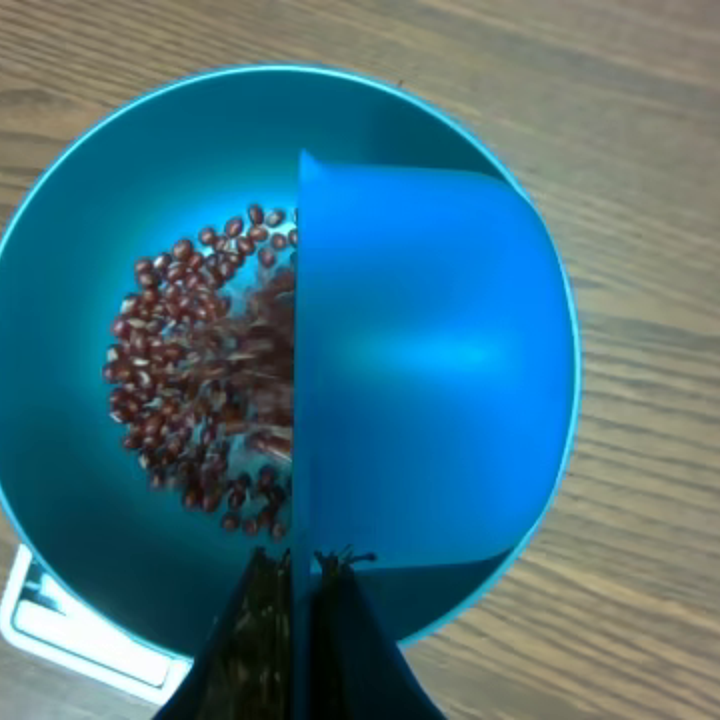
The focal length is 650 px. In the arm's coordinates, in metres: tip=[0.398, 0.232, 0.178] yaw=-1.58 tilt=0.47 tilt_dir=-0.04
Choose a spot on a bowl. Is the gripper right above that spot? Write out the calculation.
Bowl: pixel (195, 149)
Going straight down, the gripper lands at: (310, 457)
Gap right in the image ≈ -0.037 m
Gap up in the image ≈ 0.106 m
Image right, in the arm's axes = (cos(yaw), sin(yaw)) = (cos(-1.58), sin(-1.58)) = (-0.009, -1.000)
Image up, in the arm's axes = (-sin(yaw), cos(yaw)) = (1.000, -0.009)
Move = gap right * image right + gap up * image up = -0.037 * (-0.009, -1.000) + 0.106 * (1.000, -0.009) = (0.106, 0.036) m
Goal = tip + move = (0.398, 0.232) + (0.106, 0.036) = (0.504, 0.268) m
Length of the move = sqrt(0.106^2 + 0.036^2) = 0.112 m
Lined up (within 0.02 m)? 0.112 >= 0.02, so no
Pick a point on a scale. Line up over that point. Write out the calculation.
Scale: pixel (49, 623)
Going straight down, the gripper lands at: (310, 457)
Gap right in the image ≈ -0.104 m
Gap up in the image ≈ -0.066 m
Image right, in the arm's axes = (cos(yaw), sin(yaw)) = (cos(-1.58), sin(-1.58)) = (-0.009, -1.000)
Image up, in the arm's axes = (-sin(yaw), cos(yaw)) = (1.000, -0.009)
Move = gap right * image right + gap up * image up = -0.104 * (-0.009, -1.000) + (-0.066) * (1.000, -0.009) = (-0.065, 0.105) m
Goal = tip + move = (0.398, 0.232) + (-0.065, 0.105) = (0.333, 0.337) m
Length of the move = sqrt((-0.065)^2 + 0.105^2) = 0.123 m
Lined up already (within 0.02 m)? 0.123 >= 0.02, so no
